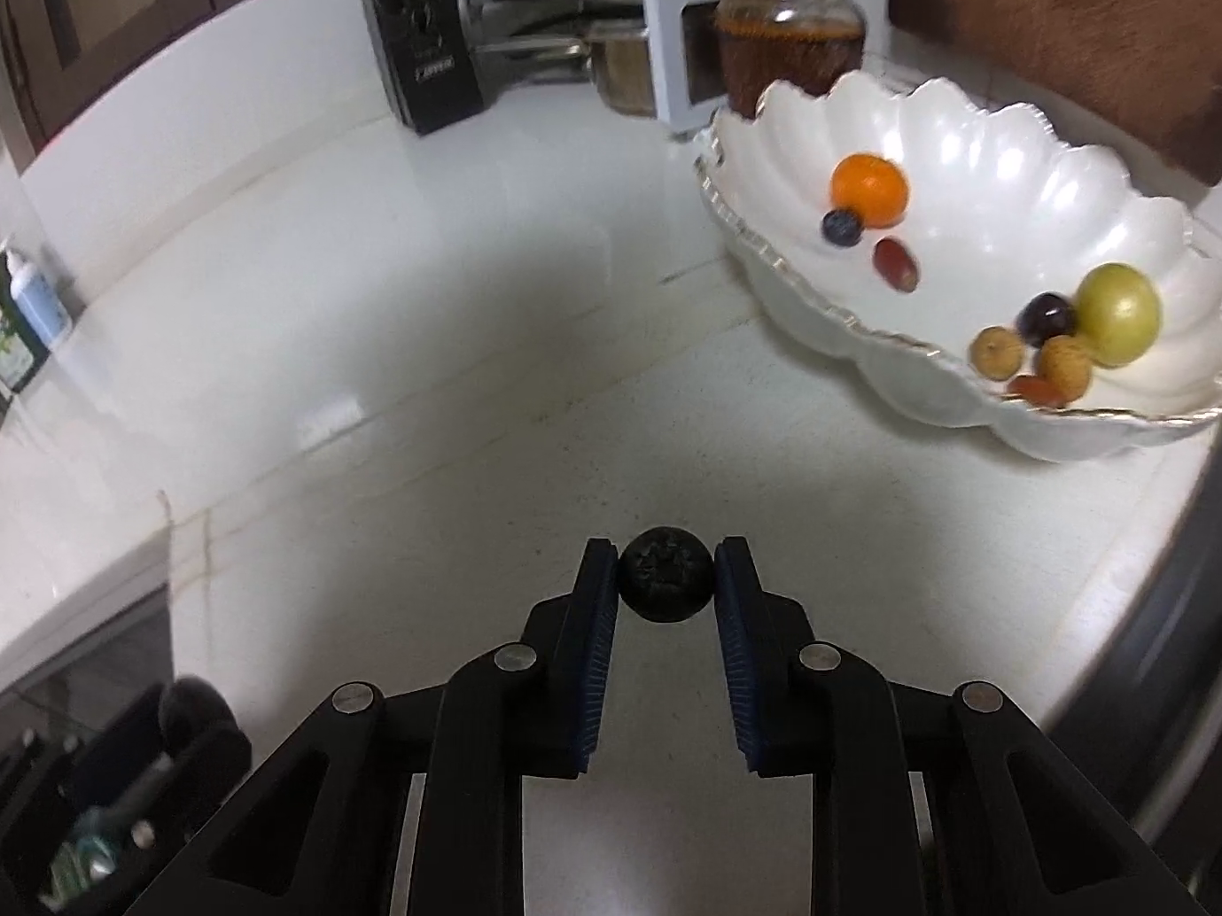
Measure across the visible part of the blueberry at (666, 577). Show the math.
Actual span ≈ 2.2 cm
Opposite edges: (666, 526), (666, 623)
Span in the image = 623 - 526 = 97 px
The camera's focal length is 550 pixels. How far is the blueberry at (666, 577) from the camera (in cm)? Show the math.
Depth = focal length · actual span / span in the image = 550 · 2.2 / 97 = 12.5 cm
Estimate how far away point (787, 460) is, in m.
0.20
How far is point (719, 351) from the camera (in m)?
0.24
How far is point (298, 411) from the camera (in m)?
0.24
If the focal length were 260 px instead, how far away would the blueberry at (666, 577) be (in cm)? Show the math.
Depth = focal length · actual span / span in the image = 260 · 2.2 / 97 = 5.9 cm
